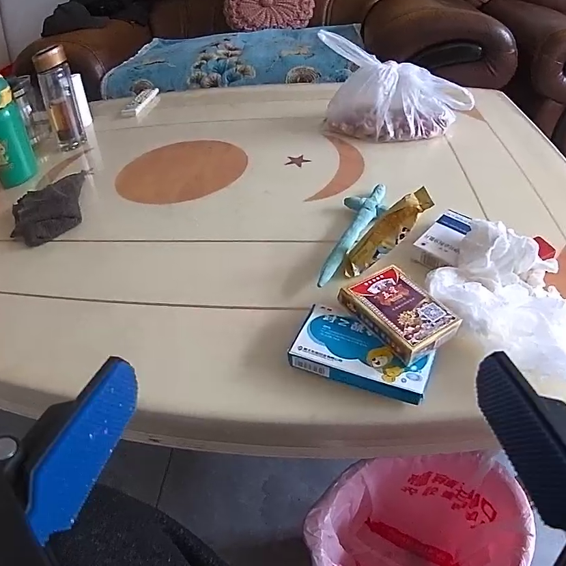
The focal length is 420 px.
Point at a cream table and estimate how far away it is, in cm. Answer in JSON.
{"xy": [207, 282], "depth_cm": 42.4}
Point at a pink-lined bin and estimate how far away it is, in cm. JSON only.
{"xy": [419, 541], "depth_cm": 55.2}
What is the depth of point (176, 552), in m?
0.24
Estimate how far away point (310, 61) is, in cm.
124.1
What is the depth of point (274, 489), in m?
0.67
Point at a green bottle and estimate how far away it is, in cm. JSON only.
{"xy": [3, 132], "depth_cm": 55.7}
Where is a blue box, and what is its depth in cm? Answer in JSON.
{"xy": [364, 364], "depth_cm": 31.5}
